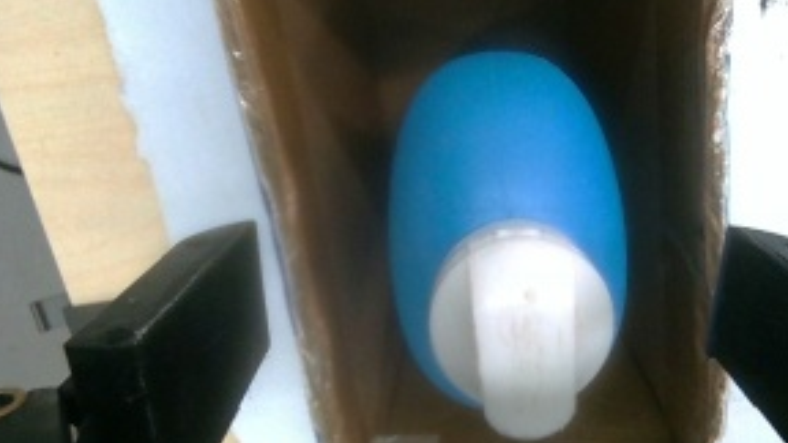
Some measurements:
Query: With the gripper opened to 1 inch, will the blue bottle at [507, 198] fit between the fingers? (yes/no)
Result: no
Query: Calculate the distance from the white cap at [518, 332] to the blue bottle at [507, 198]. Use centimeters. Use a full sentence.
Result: The blue bottle at [507, 198] lies at a distance from the white cap at [518, 332] of about 3.1 centimeters.
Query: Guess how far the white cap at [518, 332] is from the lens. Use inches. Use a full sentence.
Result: Seen from the camera, the white cap at [518, 332] lies at a depth of 3.9 inches.
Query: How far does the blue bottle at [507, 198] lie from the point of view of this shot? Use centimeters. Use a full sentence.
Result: The blue bottle at [507, 198] lies at roughly 11.8 centimeters from the camera.
